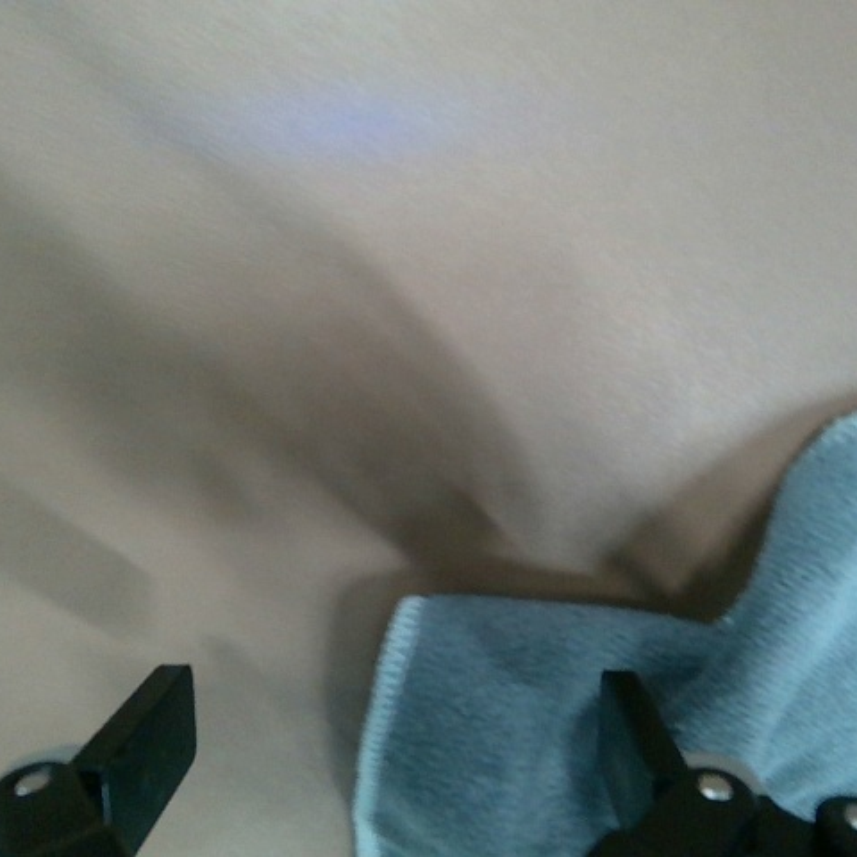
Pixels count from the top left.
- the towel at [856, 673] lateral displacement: Right: 5 in.
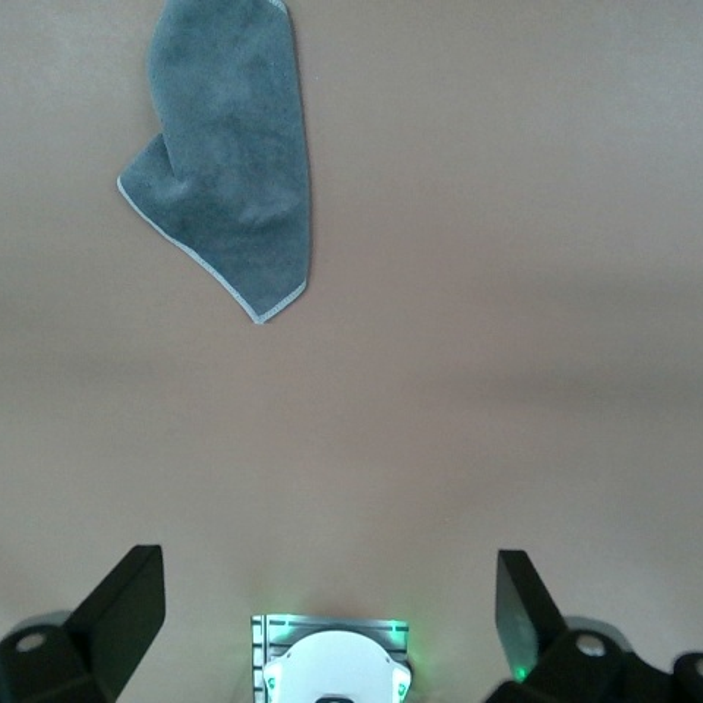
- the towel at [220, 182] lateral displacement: Left: 5 in.
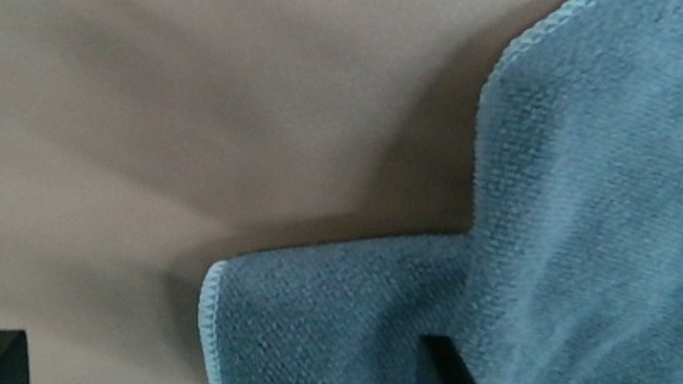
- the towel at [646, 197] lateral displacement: Right: 5 in.
